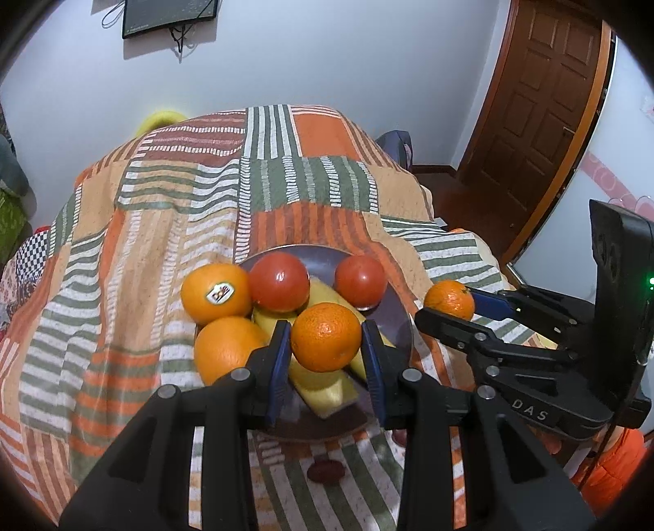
farther of the point at <361, 198> and the point at <323, 399>: The point at <361, 198>
the point at <337, 81> depth from viewpoint: 1043 mm
the point at <359, 472> range from camera: 141 mm
depth of the point at <450, 340>: 129 mm
sensor-to-point at <307, 205> distance: 325 mm
the point at <478, 109> → the point at <323, 399> length: 2194 mm
the point at <478, 109> camera depth: 1441 mm
